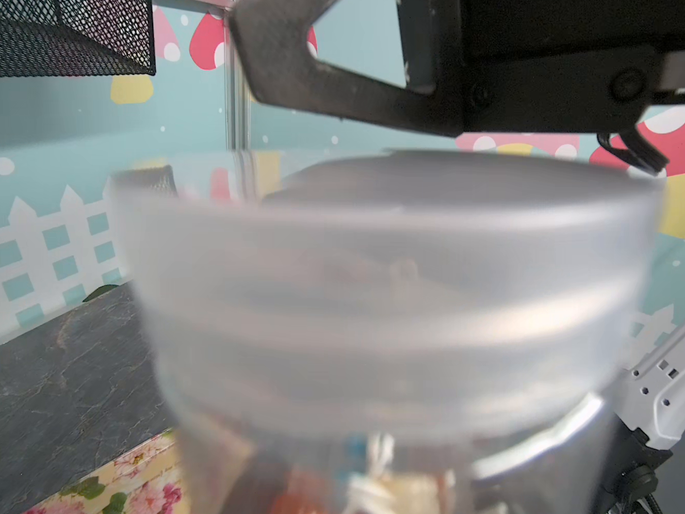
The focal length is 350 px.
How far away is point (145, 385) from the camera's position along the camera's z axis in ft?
1.56

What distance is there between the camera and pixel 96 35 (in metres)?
0.43

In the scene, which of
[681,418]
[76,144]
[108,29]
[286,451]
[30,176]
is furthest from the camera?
[76,144]

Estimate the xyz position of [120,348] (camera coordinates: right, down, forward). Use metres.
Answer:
(-0.309, 0.122, 0.521)

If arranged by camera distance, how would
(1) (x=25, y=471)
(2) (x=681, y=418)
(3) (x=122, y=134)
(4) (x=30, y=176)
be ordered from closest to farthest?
1. (2) (x=681, y=418)
2. (1) (x=25, y=471)
3. (4) (x=30, y=176)
4. (3) (x=122, y=134)

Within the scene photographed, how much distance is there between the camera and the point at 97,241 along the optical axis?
2.048 ft

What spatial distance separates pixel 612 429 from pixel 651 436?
3.8cm

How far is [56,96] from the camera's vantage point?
0.52 m

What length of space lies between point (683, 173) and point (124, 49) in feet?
2.56

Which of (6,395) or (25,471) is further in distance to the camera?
(6,395)

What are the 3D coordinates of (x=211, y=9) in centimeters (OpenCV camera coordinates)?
(-23.7, -42.6, 68.0)

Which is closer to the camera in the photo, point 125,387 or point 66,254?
point 125,387

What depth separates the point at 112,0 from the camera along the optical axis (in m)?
0.41

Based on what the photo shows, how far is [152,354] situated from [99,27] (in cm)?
38.3

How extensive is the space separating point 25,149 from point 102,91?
5.15 inches

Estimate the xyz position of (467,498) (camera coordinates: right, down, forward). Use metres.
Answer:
(0.025, 0.046, 0.066)

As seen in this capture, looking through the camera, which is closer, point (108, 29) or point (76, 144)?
point (108, 29)

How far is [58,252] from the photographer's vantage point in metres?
0.57

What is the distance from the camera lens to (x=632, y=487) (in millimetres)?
321

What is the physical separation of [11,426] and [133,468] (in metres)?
0.15

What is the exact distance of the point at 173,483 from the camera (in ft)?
1.23

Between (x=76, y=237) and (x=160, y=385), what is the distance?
283 millimetres

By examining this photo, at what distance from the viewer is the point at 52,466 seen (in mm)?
385
